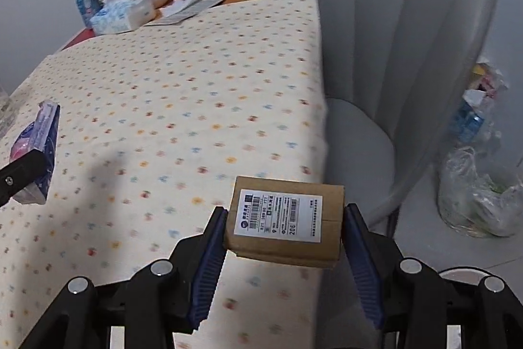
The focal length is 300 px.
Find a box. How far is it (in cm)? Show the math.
Location: (290, 223)
Edges: (227, 217), (341, 227)
Apparent size = sqrt((341 - 227)^2 + (227 - 217)^2) = 114 px
Actual size ≈ 4.5 cm
Depth = focal length * actual size / apparent size = 300 * 4.5 / 114 = 11.8 cm
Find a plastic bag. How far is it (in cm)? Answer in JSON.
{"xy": [485, 201], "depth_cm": 75.5}
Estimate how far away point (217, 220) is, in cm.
10.8
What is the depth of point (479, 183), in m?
0.797
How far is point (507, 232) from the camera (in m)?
0.731
